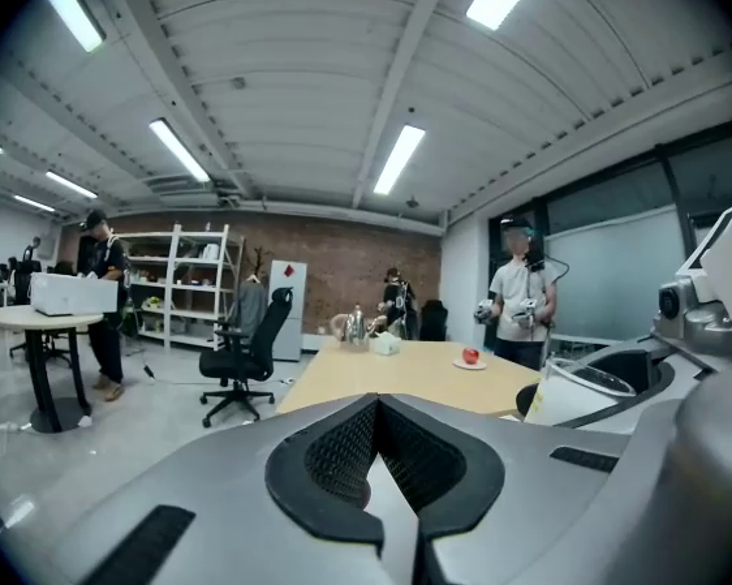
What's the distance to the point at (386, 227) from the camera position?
~372.5 centimeters.
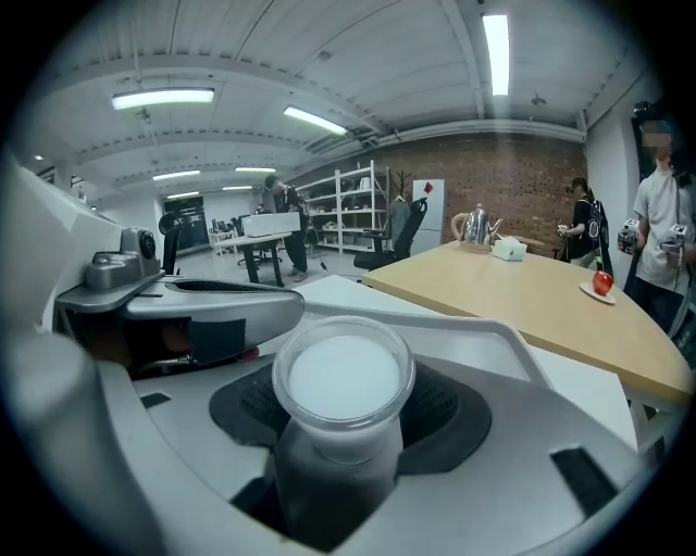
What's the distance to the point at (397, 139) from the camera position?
~264.7 centimeters.
